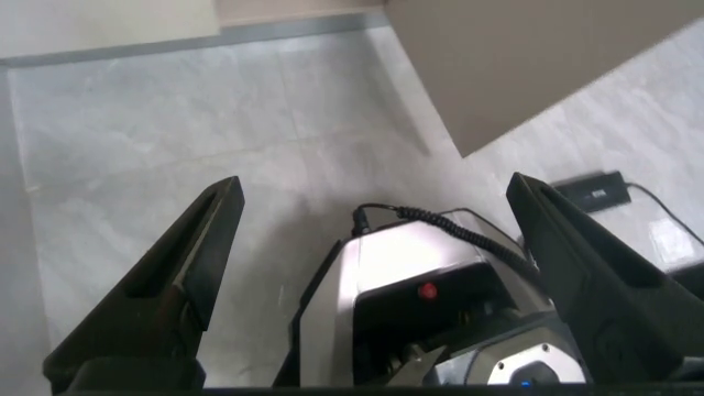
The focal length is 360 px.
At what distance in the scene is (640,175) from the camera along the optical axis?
1.112 metres

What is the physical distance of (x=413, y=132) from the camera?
96.1 cm

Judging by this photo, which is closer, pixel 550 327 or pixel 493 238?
pixel 550 327

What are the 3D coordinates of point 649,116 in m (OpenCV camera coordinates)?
(0.998, -0.288, 1.172)

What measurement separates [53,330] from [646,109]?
1749 mm

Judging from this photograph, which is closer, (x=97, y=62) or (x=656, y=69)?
(x=97, y=62)

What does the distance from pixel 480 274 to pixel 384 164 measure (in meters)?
0.394

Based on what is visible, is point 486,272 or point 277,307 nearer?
point 486,272

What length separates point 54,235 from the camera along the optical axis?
74.8 cm

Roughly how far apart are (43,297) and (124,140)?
14.33 inches

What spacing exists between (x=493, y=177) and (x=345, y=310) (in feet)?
2.052

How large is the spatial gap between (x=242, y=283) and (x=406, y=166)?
1.628 ft

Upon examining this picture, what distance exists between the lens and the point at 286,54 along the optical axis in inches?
36.41

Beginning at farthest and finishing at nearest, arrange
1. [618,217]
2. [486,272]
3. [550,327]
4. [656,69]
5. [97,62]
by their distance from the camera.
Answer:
[656,69] > [618,217] > [97,62] > [486,272] > [550,327]

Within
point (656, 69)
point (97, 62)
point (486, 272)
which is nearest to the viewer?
point (486, 272)

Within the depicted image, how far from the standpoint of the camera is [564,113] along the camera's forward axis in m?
1.093

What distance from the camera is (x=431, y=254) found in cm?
63.2

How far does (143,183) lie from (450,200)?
2.443ft

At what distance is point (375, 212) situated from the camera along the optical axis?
66.8cm

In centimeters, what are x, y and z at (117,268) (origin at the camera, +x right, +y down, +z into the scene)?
(-50.0, 14.3, 77.3)

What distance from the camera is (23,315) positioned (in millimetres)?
670

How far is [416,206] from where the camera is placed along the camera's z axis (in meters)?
0.926

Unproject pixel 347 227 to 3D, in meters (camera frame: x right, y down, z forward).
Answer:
(-0.004, 0.059, 0.880)
